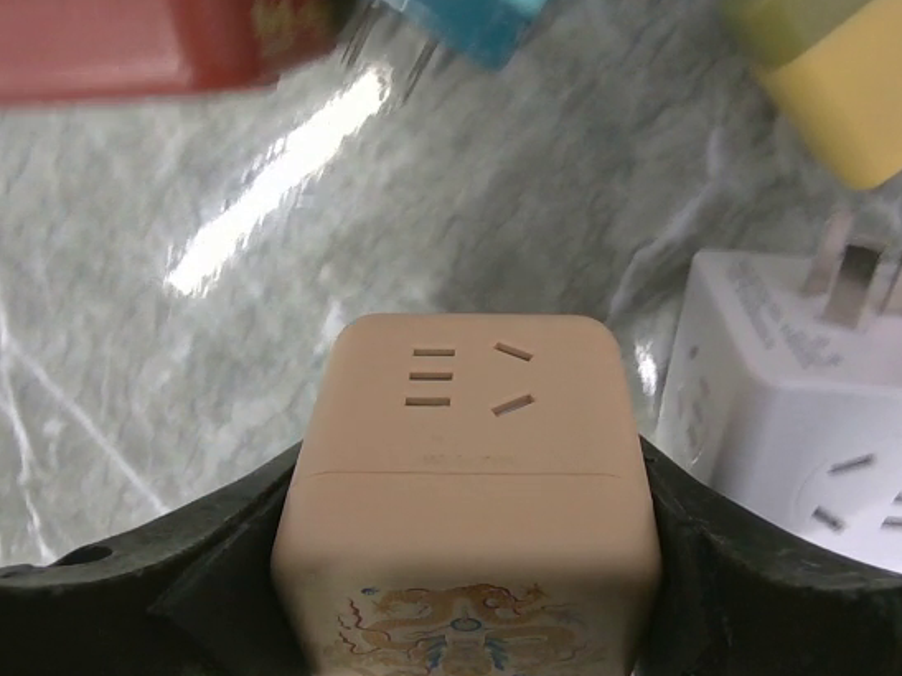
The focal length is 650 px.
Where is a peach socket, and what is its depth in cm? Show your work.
Pixel: (464, 530)
Edge pixels: (281, 520), (655, 520)
Size in the image = 655 − 281 = 374 px
Real size ≈ 5.5 cm
Distance from the camera = focal length × real size / size in the image = 650 × 5.5 / 374 = 9.6 cm
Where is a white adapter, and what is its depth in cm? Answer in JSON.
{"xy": [835, 414], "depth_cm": 11.2}
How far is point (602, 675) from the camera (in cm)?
10.4
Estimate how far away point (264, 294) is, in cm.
17.5
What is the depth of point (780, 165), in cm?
14.8
